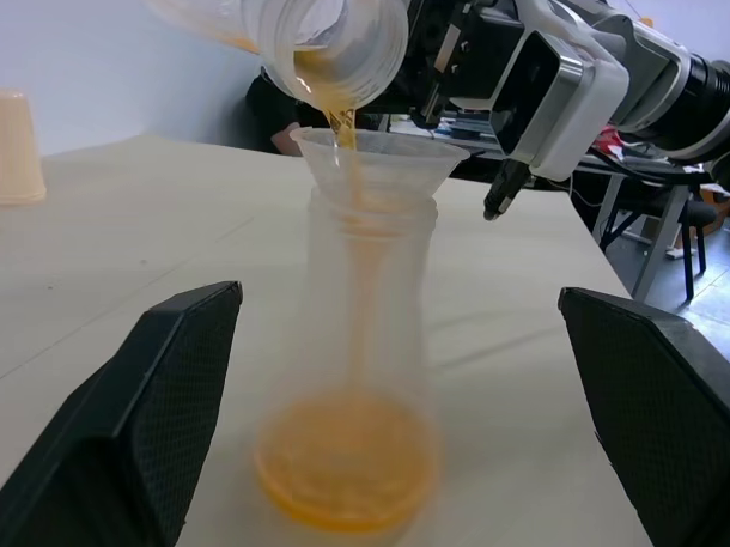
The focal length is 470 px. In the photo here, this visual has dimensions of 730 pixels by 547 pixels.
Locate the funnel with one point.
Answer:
(381,162)

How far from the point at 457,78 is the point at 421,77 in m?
0.017

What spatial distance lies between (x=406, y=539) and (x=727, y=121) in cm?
29.5

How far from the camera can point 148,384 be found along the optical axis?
0.200ft

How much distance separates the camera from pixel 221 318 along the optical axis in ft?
0.293

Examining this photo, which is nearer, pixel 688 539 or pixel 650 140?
pixel 688 539

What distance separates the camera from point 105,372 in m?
0.062

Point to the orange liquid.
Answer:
[346, 473]

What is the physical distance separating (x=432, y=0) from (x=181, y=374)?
0.186m

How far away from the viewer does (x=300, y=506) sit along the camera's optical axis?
193 mm

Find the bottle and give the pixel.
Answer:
(363,342)

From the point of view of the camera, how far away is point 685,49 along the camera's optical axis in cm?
26.6

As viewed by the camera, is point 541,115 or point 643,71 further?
point 643,71

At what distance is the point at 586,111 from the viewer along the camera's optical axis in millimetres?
164

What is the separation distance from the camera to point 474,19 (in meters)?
0.184

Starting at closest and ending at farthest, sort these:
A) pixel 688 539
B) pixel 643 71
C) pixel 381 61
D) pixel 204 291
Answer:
pixel 688 539 → pixel 204 291 → pixel 381 61 → pixel 643 71

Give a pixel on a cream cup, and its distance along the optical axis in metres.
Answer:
[12,144], 0.478 metres

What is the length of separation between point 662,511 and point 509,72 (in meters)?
0.176

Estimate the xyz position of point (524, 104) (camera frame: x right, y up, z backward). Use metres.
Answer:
(0.062, 0.066, -0.182)

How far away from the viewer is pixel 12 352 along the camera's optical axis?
0.278 meters

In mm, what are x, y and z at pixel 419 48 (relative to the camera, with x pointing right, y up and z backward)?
(24, 97, -201)
